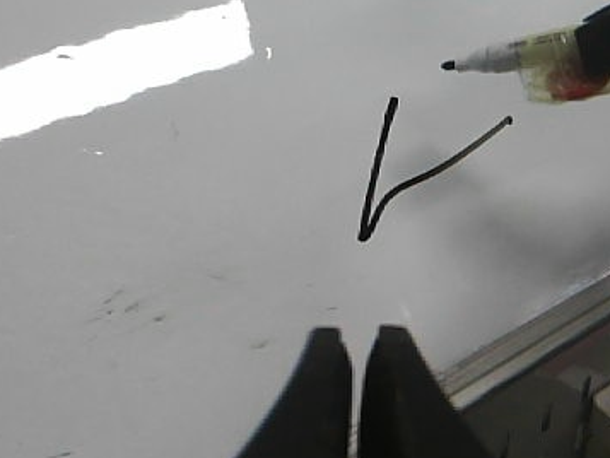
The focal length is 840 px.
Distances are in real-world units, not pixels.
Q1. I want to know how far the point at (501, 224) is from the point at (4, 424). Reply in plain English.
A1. Around 24.9 cm.

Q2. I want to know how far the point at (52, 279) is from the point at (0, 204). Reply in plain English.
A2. Around 3.6 cm.

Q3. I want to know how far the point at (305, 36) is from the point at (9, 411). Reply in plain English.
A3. Around 22.0 cm.

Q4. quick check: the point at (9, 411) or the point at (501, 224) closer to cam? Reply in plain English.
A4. Pretty sure it's the point at (9, 411).

